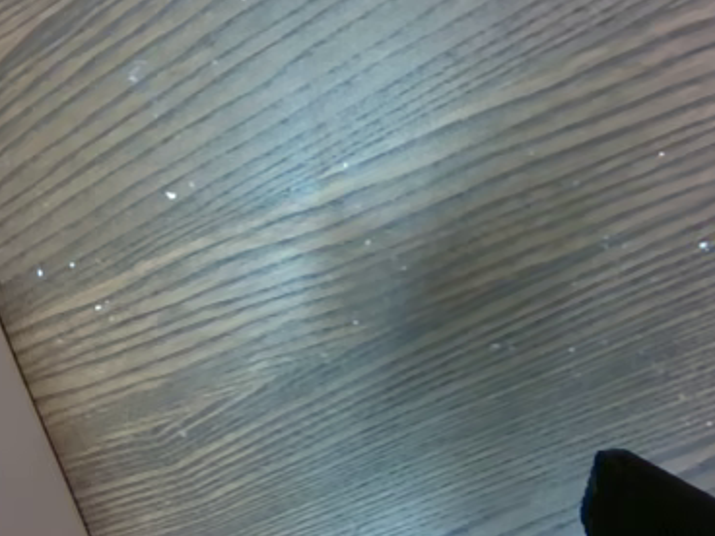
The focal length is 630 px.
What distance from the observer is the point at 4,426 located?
10.58 inches

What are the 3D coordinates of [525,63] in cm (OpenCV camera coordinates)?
(6.6, -8.2, 26.0)

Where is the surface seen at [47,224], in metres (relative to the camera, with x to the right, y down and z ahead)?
(-0.146, -0.021, 0.280)

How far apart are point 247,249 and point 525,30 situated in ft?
0.476

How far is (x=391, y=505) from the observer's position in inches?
11.36

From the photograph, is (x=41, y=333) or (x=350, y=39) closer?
(x=350, y=39)

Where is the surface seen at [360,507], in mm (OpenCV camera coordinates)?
(0, 108, 289)

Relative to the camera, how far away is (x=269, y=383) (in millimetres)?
284

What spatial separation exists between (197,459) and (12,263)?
0.129 meters

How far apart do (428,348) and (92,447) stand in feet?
0.551

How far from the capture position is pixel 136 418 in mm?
291

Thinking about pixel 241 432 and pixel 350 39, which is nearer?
pixel 350 39

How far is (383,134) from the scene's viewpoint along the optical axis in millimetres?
267

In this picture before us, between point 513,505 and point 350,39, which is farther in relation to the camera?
point 513,505

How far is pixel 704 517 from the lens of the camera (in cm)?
7.6

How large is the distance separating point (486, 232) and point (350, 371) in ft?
0.274

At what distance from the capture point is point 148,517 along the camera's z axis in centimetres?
29.7

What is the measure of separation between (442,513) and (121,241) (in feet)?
0.620

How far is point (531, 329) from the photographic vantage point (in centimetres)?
27.4

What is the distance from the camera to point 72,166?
0.906 feet

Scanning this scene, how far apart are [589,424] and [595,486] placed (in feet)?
0.631
